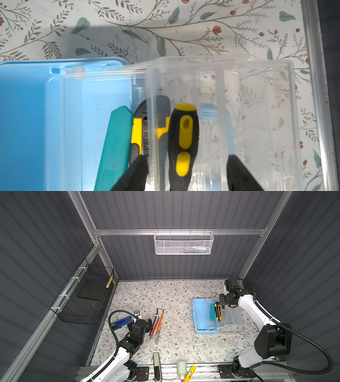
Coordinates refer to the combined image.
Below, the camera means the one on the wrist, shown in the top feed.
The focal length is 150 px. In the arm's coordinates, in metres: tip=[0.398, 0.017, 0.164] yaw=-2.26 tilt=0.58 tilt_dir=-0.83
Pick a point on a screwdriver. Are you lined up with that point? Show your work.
Screwdriver: pixel (184, 130)
Going straight down, the gripper lands at: (183, 151)
Offset right in the image ≈ 0.000 m
Offset up in the image ≈ 0.014 m
Image right, in the arm's axes = (cos(yaw), sin(yaw)) = (cos(-2.26), sin(-2.26)) = (-0.636, -0.772)
Image up, in the arm's axes = (-sin(yaw), cos(yaw)) = (0.772, -0.636)
Move = offset right × image right + offset up × image up = 0.000 × (-0.636, -0.772) + 0.014 × (0.772, -0.636) = (0.011, -0.009) m
New position = tip + move = (0.398, 0.017) + (0.011, -0.009) = (0.409, 0.008) m
Length of the move = √(0.011² + (-0.009)²) = 0.014 m
Lined up (within 0.02 m)? 0.014 < 0.02, so yes
